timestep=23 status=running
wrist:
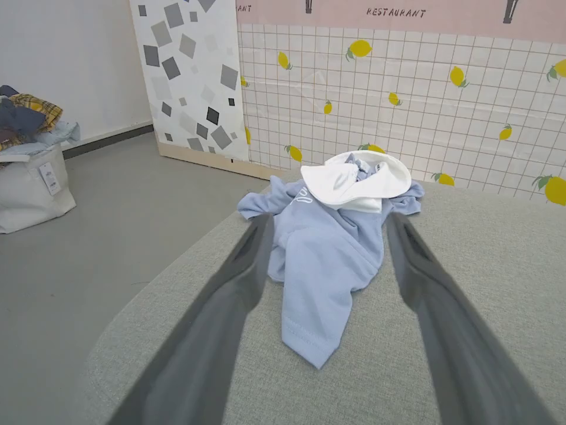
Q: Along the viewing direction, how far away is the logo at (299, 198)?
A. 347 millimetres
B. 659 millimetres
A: A
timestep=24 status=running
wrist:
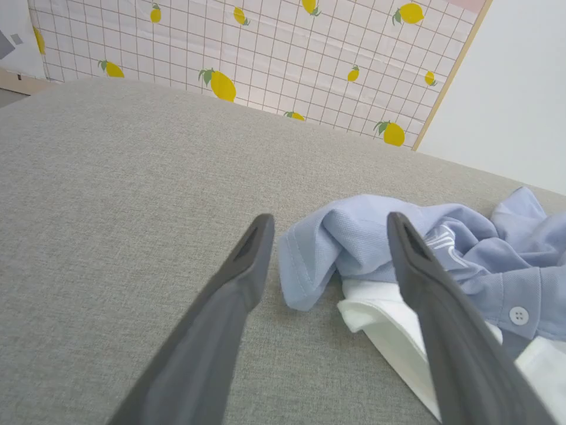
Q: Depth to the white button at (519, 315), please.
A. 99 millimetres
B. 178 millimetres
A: B
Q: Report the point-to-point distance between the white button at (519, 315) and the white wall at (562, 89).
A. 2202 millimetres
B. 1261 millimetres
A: B
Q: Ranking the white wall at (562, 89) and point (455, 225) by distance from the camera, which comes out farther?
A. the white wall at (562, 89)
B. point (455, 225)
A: A
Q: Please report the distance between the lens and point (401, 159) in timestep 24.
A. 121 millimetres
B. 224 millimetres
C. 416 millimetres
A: C
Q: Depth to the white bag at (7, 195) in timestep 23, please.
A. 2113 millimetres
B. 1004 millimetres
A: B
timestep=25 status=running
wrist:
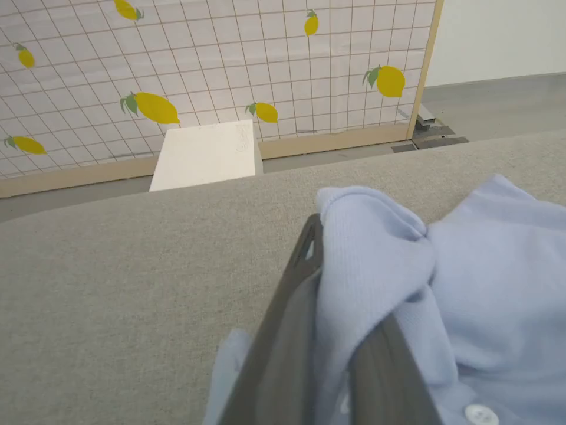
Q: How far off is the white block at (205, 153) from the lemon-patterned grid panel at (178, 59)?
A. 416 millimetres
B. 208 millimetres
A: B
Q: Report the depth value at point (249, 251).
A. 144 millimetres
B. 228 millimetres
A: B
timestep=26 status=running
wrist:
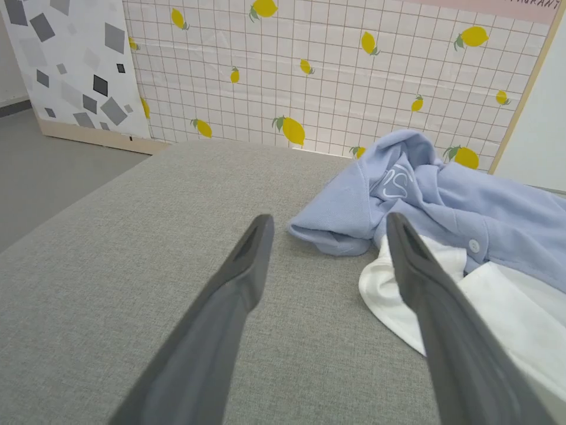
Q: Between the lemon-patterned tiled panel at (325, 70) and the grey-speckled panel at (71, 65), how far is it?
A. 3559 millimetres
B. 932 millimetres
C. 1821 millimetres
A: B
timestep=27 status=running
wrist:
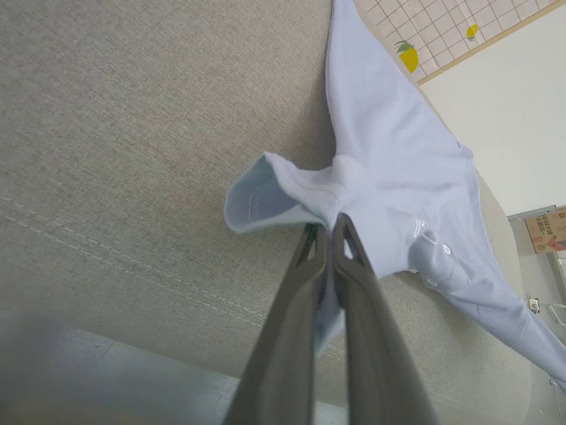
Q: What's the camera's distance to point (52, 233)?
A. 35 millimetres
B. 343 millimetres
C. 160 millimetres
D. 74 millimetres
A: C
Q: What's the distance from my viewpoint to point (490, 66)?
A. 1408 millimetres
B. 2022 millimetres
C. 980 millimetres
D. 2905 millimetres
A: C
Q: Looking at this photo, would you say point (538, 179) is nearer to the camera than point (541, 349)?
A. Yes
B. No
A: B
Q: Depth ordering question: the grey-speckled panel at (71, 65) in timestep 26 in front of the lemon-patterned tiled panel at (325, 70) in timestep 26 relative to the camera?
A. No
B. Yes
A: A
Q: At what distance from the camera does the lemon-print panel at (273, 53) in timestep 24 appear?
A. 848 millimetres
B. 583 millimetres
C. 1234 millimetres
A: A
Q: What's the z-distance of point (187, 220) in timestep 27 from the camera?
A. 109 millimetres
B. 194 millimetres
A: B
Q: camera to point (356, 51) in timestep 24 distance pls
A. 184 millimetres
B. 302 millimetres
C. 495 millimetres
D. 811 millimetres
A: D
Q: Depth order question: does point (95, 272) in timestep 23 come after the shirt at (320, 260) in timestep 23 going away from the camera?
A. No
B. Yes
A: B
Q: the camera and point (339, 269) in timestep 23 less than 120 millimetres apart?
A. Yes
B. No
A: B
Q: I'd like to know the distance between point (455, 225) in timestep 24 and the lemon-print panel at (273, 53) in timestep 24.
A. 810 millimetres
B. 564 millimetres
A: A
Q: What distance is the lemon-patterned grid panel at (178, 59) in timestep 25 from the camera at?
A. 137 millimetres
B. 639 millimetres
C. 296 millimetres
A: B
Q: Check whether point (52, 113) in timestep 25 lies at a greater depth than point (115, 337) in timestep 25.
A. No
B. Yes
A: B
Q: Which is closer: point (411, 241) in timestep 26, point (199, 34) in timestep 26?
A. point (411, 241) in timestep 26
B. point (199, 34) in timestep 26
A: A
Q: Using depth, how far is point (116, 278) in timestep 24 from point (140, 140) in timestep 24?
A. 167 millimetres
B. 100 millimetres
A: A
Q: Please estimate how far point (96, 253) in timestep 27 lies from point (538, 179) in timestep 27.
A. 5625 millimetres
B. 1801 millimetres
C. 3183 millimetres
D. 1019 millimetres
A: B
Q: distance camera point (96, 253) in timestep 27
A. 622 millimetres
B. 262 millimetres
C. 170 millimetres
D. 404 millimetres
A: C
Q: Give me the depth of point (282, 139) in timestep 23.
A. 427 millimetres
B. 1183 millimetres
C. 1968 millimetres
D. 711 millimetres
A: B
